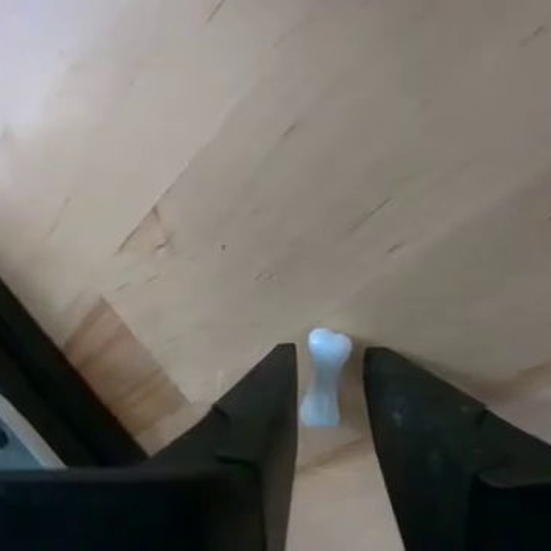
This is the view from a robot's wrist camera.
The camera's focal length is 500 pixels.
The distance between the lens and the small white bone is 11 cm.
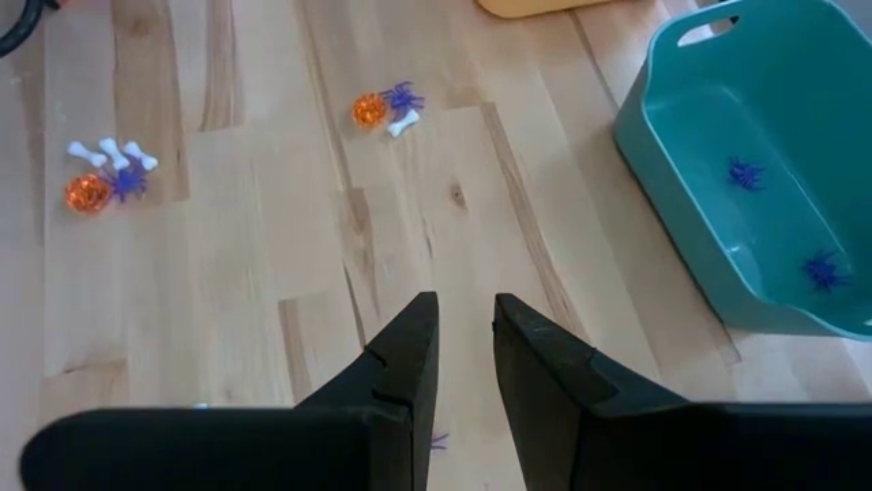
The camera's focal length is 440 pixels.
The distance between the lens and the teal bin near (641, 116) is 27 cm.
